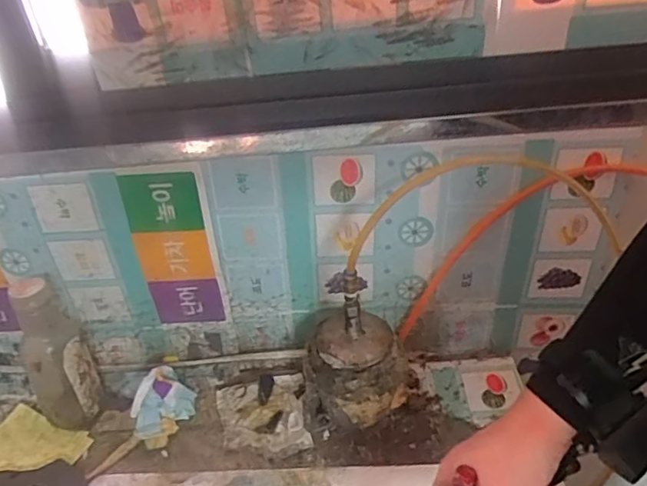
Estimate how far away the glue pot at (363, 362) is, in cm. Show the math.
Opposite edges: (362, 311), (362, 426)
Physical size ~ 13.0 cm
Apparent size = 426 - 311 = 115 px
Focal length ~ 540 px
Distance = focal length * physical size / apparent size = 540 * 13.0 / 115 = 61.0 cm
